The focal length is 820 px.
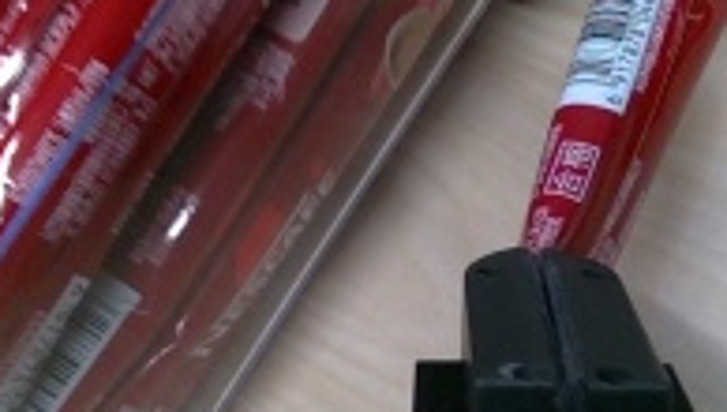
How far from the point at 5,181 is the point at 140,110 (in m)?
0.018

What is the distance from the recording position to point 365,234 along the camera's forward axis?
162 millimetres

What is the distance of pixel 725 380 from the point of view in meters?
0.125

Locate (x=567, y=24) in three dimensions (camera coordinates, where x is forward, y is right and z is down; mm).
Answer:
(170, 43, -38)

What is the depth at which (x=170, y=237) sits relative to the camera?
12.2 cm

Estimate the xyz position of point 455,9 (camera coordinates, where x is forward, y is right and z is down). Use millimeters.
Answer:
(145, 17, -34)

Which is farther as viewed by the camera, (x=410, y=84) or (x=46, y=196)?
(x=410, y=84)

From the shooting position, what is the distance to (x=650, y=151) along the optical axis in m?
0.118

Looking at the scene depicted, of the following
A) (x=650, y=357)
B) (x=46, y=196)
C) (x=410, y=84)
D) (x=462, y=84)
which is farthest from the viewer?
(x=462, y=84)

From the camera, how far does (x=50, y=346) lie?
113mm

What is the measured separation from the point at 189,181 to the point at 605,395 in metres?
0.071

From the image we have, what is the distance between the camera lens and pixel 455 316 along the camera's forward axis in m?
0.147

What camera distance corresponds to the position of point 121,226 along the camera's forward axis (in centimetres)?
11.3

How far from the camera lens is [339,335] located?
0.502ft

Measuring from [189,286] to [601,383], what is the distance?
0.236ft

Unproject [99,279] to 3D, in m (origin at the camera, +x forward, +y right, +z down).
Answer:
(0.117, -0.036, 0.010)

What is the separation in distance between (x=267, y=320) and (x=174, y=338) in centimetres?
1.9

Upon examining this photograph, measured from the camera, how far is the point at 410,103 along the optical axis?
14.7 cm

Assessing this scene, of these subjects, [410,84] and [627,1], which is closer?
[627,1]

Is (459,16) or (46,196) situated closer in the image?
(46,196)

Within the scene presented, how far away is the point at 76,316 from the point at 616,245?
0.083 meters

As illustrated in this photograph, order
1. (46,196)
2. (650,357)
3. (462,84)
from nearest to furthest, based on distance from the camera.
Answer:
(650,357), (46,196), (462,84)

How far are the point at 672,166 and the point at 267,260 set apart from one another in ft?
0.247
